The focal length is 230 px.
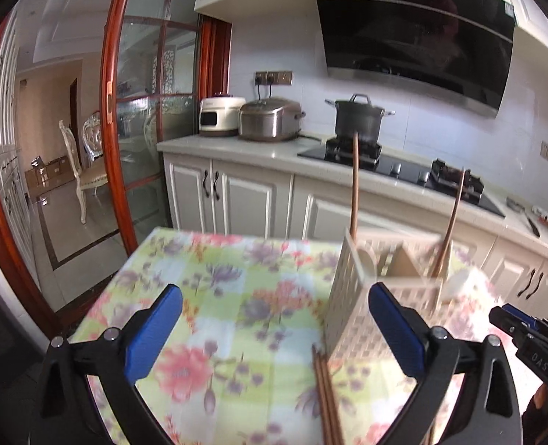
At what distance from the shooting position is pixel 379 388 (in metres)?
0.197

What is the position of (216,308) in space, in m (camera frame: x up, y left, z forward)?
(-0.125, 0.084, 0.307)

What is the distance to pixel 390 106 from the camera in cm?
94.5

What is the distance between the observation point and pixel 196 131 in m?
1.436

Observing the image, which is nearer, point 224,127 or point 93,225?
point 224,127

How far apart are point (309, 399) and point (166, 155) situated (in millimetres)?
1196

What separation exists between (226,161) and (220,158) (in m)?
0.028

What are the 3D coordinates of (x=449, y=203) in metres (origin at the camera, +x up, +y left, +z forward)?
(0.055, -0.501, 0.506)

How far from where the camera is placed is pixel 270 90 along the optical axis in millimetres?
1231

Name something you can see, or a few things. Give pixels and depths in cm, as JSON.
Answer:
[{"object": "caddy", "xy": [354, 293], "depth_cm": 18.1}, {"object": "table", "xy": [210, 311], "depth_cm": 30.0}]

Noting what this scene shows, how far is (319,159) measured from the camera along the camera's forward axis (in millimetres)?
760

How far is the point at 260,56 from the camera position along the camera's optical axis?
1151 mm

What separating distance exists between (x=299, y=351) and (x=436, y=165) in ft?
2.843

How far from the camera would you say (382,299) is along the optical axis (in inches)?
3.79

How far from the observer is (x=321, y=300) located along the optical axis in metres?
0.333

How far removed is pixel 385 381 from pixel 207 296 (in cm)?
28.1

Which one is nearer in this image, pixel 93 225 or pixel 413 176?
pixel 413 176

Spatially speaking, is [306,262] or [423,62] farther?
[423,62]
